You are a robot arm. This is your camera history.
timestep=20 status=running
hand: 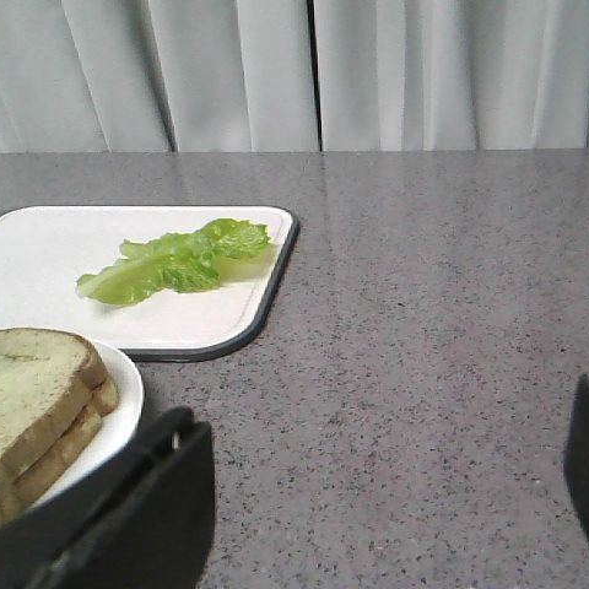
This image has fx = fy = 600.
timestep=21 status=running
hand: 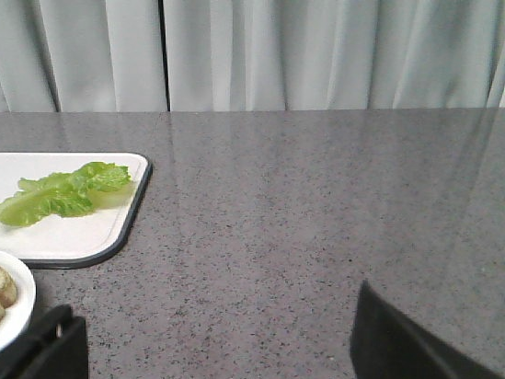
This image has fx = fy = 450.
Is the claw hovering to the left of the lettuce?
no

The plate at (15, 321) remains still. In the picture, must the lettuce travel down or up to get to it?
down

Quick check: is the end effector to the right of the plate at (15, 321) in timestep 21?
yes

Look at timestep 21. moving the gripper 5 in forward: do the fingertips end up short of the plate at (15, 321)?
yes

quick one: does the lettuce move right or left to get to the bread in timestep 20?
left

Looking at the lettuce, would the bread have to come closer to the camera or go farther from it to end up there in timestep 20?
farther

